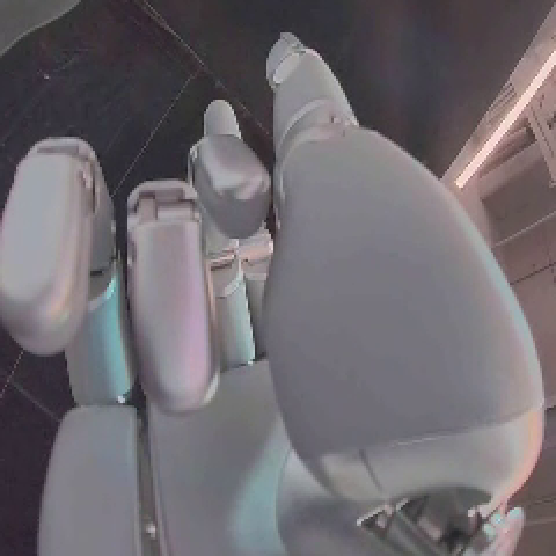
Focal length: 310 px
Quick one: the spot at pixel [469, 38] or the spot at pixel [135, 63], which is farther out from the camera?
spot at pixel [469, 38]
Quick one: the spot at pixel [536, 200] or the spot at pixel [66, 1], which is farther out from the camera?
spot at pixel [536, 200]
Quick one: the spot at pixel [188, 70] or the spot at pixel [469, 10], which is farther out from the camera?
spot at pixel [469, 10]
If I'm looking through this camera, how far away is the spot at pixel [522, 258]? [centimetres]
226
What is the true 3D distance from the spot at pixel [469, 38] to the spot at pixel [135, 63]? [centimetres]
119
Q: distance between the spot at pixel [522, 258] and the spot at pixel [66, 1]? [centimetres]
312
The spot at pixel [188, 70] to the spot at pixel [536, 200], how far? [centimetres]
286
